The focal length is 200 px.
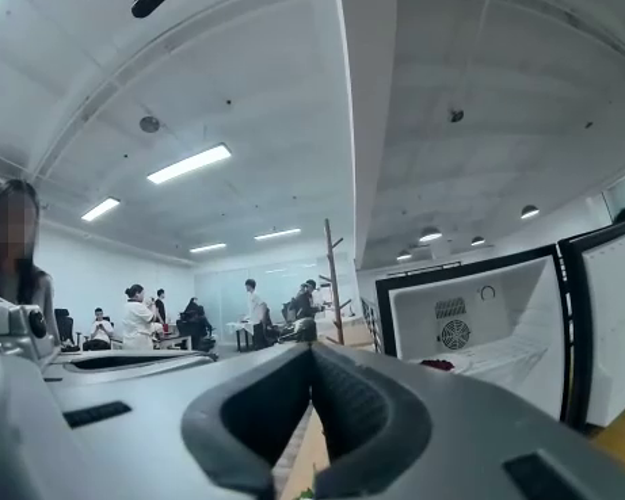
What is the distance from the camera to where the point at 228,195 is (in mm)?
3838

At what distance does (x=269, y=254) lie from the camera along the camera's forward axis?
5.311m

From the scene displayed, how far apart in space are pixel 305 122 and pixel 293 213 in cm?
250.9

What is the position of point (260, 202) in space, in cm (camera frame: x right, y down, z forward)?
(-110.0, -101.1, 422.6)

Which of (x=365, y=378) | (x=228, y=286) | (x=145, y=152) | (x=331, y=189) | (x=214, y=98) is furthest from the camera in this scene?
(x=228, y=286)

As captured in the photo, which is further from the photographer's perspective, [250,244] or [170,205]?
[250,244]

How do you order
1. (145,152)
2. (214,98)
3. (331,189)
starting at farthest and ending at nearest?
(331,189) > (145,152) > (214,98)

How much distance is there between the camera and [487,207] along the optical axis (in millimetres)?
4455

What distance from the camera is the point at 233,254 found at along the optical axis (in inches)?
213.01

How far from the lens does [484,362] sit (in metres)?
0.339

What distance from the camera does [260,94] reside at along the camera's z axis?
6.507ft

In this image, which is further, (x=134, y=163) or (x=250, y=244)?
(x=250, y=244)

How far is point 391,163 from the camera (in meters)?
3.261

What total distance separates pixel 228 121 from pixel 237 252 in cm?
371.4

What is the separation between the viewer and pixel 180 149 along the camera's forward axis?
2.505m

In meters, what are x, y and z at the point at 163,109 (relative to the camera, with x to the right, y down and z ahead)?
(-1.803, -1.693, 1.838)

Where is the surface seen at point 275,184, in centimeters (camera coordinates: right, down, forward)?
(-69.5, -123.3, 373.7)

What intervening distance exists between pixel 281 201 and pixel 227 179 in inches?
49.31

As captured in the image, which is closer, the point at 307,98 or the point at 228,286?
the point at 307,98

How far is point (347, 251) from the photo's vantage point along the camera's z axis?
510.3 cm

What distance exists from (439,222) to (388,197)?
196.7 centimetres

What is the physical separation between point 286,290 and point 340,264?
1.471 m

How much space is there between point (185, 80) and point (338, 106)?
1.820m
